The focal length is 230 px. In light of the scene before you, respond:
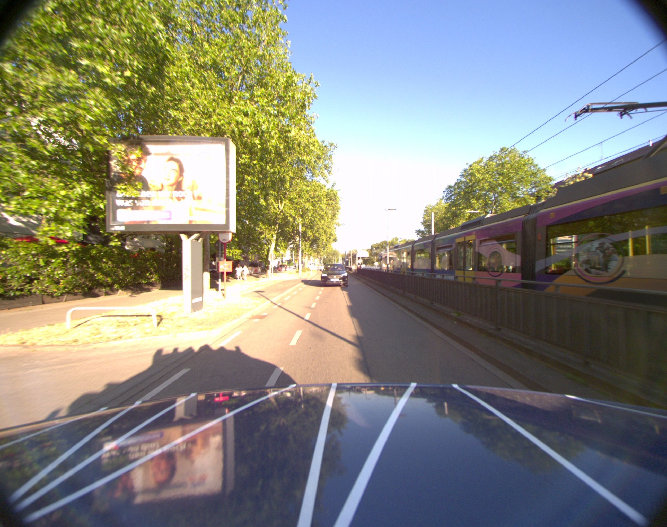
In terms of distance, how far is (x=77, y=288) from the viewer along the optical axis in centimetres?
972

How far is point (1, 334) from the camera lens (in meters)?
5.66

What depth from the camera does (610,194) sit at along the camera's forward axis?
4.84 m

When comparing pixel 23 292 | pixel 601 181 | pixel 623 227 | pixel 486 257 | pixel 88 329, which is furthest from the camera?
pixel 23 292

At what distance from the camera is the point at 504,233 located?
24.9 feet

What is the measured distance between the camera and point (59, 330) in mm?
5817

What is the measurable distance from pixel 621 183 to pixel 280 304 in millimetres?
10248

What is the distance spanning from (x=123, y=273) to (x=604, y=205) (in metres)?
17.8

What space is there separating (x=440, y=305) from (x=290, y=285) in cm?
1342

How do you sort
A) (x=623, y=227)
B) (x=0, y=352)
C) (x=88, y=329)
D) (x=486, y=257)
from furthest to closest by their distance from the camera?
(x=486, y=257) → (x=623, y=227) → (x=88, y=329) → (x=0, y=352)

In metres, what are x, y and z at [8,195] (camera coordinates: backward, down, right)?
(-5.69, -1.70, -7.93)

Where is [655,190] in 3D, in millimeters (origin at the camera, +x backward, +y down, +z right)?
(-4024, -1306, 5507)

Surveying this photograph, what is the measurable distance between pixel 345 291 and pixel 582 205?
1038 centimetres

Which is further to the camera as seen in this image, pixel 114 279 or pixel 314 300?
pixel 114 279

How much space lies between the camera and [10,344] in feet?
15.7

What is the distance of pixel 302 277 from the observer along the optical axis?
27.6 metres

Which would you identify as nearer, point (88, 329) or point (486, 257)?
point (88, 329)

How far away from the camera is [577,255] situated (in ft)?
17.3

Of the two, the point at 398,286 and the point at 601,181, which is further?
the point at 398,286

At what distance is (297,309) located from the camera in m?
8.77

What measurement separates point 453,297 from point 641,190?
3.73 m

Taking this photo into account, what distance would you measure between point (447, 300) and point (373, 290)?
26.6 feet

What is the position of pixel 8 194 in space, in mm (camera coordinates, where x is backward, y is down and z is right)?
(-5703, -1729, -7951)
